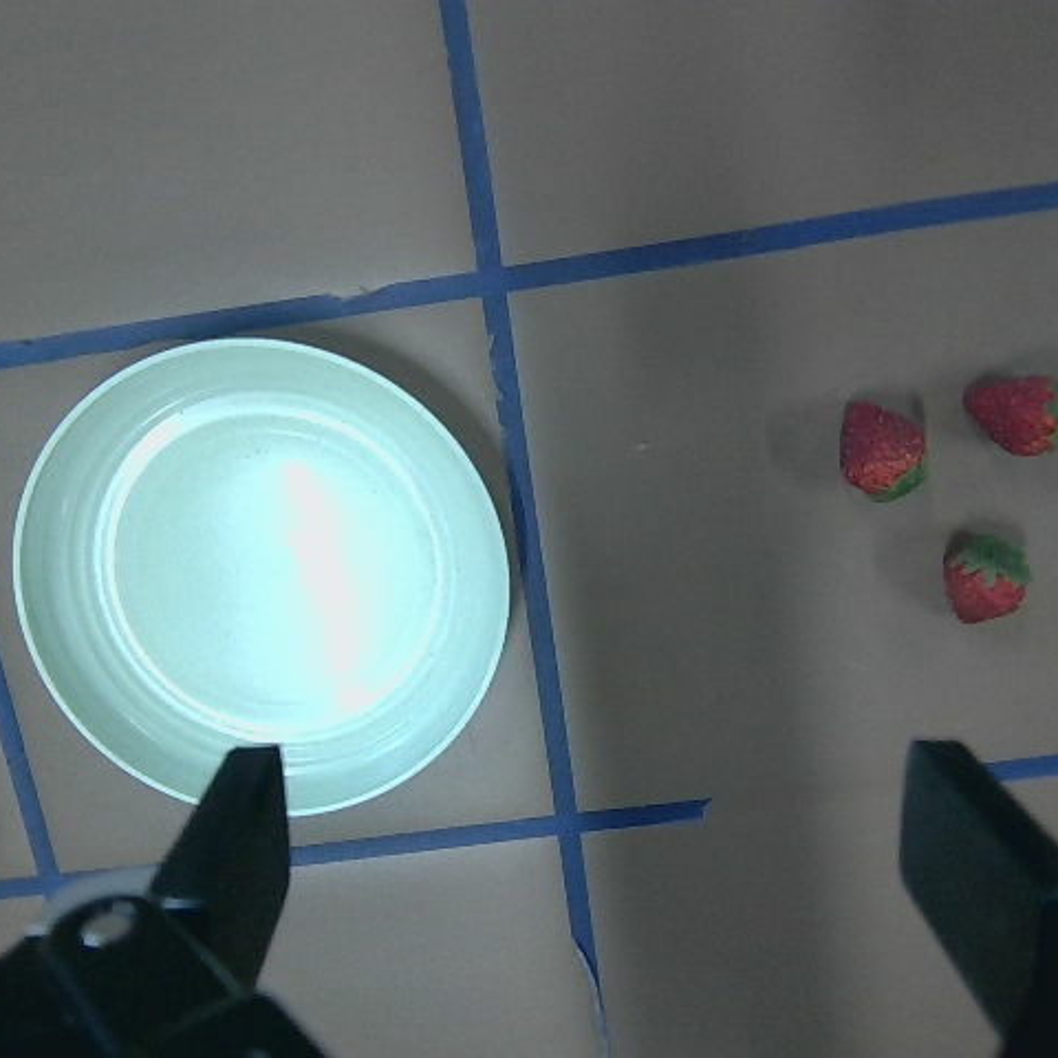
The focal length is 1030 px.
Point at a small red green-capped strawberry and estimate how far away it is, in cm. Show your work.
Location: (1026, 413)
Opposite edges: (1018, 377), (1027, 456)
Apparent size = √((1027 − 1018)² + (456 − 377)²) = 80 px
Real size ≈ 3.0 cm
Distance = focal length × real size ÷ apparent size = 1030 × 3.0 ÷ 80 = 38.6 cm
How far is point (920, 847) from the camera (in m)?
0.140
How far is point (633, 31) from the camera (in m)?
0.379
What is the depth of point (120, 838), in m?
0.465
